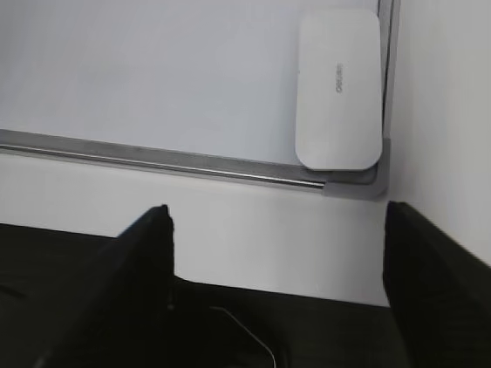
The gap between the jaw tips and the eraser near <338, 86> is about 20.6 cm.
